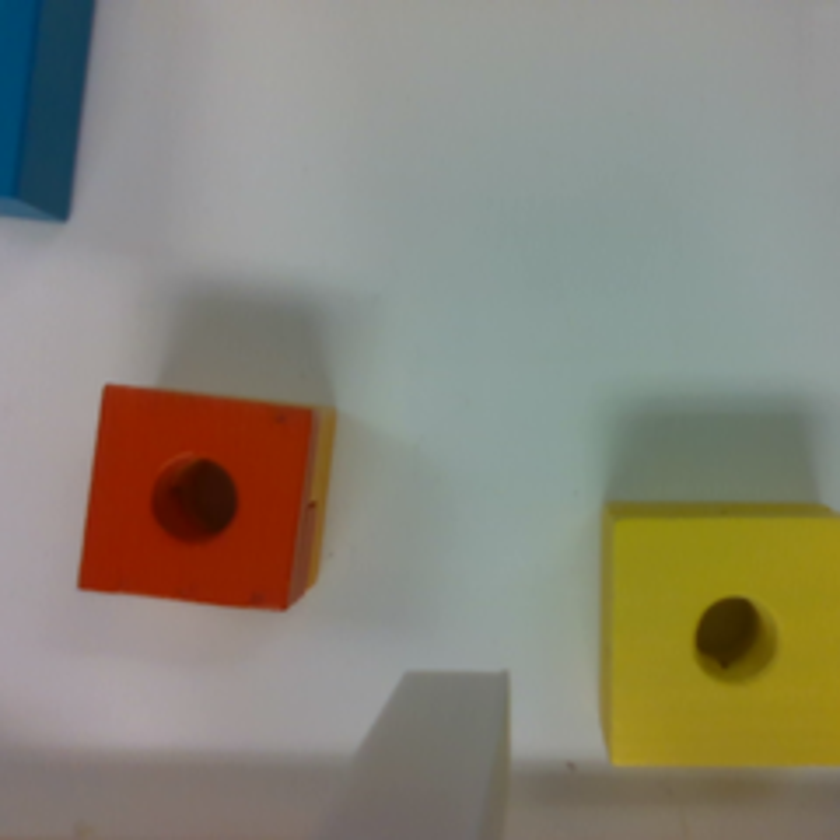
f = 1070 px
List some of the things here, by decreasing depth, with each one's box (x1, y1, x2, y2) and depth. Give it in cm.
1. yellow block: [308, 406, 336, 588]; 22.9 cm
2. red block: [80, 385, 336, 609]; 22.9 cm
3. blue block: [0, 0, 94, 220]; 21.5 cm

